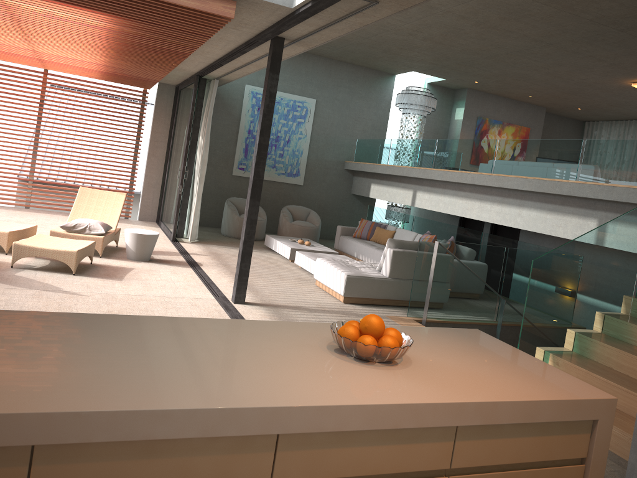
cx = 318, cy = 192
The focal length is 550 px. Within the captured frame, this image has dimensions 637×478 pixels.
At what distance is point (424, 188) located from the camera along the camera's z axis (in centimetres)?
1069

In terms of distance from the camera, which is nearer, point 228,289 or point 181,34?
point 181,34

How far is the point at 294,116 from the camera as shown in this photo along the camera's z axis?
42.0 feet

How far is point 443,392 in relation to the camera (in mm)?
1802

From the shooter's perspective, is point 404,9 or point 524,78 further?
point 524,78

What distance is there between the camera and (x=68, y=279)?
603 cm

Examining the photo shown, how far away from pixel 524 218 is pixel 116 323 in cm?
728

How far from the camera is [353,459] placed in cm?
163

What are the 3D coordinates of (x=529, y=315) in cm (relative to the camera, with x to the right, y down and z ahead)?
(177, 103, 462)

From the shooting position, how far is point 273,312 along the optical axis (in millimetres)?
5936

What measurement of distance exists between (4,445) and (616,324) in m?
4.95

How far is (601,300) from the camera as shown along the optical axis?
493 centimetres

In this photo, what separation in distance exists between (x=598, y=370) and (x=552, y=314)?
1.81 ft

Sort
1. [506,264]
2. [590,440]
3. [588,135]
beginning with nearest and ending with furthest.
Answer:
[590,440], [506,264], [588,135]

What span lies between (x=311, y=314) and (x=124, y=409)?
15.8 feet

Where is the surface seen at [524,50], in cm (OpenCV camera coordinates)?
(368, -255, 982)

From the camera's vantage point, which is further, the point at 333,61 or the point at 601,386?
the point at 333,61

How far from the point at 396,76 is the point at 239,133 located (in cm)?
437

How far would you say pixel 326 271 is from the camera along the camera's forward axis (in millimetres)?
7288

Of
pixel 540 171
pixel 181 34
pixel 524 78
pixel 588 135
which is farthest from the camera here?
pixel 588 135

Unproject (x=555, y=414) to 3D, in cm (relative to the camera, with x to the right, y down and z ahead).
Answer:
(82, 77, 191)

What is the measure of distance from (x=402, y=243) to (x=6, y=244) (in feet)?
16.2

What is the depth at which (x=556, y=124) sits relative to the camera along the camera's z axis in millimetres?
15913
